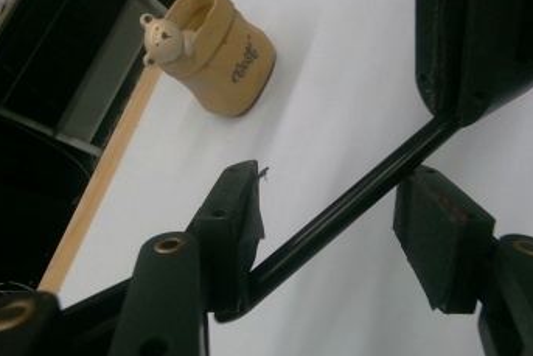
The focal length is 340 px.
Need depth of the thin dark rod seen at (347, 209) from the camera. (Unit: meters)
0.079 meters
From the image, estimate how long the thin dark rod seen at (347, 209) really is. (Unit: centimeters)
7.1 centimeters
